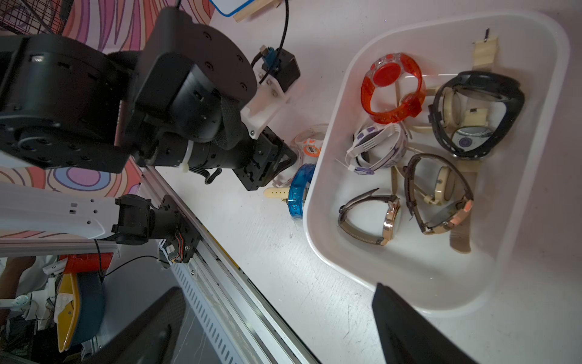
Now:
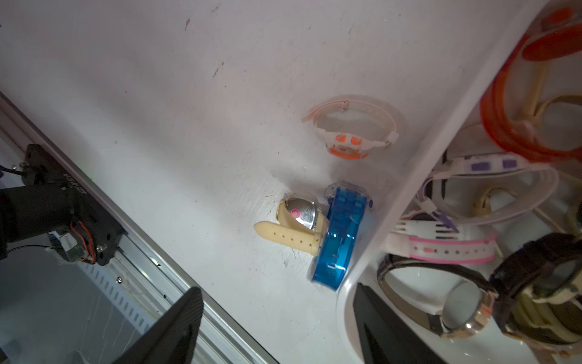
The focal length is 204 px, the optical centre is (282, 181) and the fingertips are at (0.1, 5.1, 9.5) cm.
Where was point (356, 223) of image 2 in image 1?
[308, 176]
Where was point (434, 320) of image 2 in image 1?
[380, 239]
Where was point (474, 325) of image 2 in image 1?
[387, 222]
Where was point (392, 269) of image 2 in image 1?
[346, 214]
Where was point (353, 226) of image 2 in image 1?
[307, 177]
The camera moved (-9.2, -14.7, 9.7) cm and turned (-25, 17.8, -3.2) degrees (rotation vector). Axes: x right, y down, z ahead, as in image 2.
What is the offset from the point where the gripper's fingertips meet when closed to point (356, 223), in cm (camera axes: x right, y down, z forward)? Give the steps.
Same point in image 1: (308, 176)
Lens distortion: small
Corrected for the turn = (308, 176) rotated by (25, -17.8, 3.2) degrees = (245, 78)
Parallax in y = 78 - 223 = -145 px
Pixels from centre = 78 - 181 = -103 px
Depth = (focal length · move down - pixels from centre · move ahead) / parallax = (204 · (-14.7) - (-103) · 9.7) / (-145) = (-2998.8 - (-999.1)) / (-145) = -1999.7 / (-145) = 13.8 cm
Right of the camera ≈ 5.0 cm
Down from the camera ≈ 2.6 cm
From the fingertips = (right, down, depth) - fingertips = (5.0, 2.6, 13.8) - (0.1, 5.1, 9.5) = (4.9, -2.5, 4.3) cm
Would closing now pinch that exact spot? no
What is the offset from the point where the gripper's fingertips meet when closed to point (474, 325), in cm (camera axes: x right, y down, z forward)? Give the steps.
Same point in image 1: (387, 222)
Lens distortion: small
Corrected for the turn = (387, 222) rotated by (25, -17.8, 3.2) degrees = (316, 135)
Parallax in y = 135 - 325 = -190 px
Pixels from centre = 135 - 181 = -46 px
Depth = (focal length · move down - pixels from centre · move ahead) / parallax = (204 · (-14.7) - (-46) · 9.7) / (-190) = (-2998.8 - (-446.2)) / (-190) = -2552.6 / (-190) = 13.4 cm
Right of the camera ≈ 12.7 cm
Down from the camera ≈ 8.8 cm
From the fingertips = (right, down, depth) - fingertips = (12.7, 8.8, 13.4) - (0.1, 5.1, 9.5) = (12.6, 3.7, 3.9) cm
Would closing now pinch that exact spot? no
